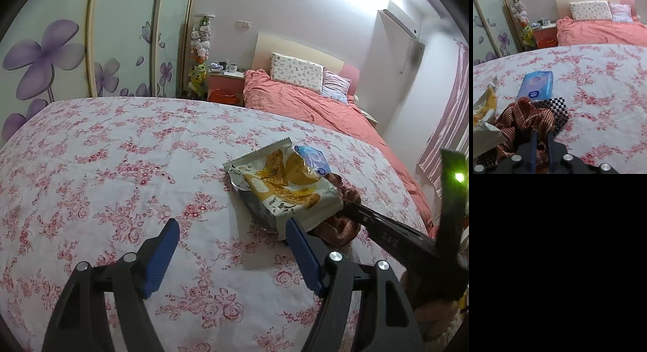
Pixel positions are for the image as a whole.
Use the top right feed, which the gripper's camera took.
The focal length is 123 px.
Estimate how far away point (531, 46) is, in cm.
205.3
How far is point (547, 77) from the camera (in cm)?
20.1
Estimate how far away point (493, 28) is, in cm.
136.7
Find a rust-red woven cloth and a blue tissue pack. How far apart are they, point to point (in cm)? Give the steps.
Rust-red woven cloth: at (530, 121), depth ≈ 12.9 cm
Blue tissue pack: at (535, 86), depth ≈ 19.1 cm
Offset across the image ≈ 4.5 cm
Depth offset = 19.1 − 12.9 = 6.2 cm
Straight-line distance = √(offset across the image² + depth offset²) = √(4.5² + 6.2²) = 7.7 cm
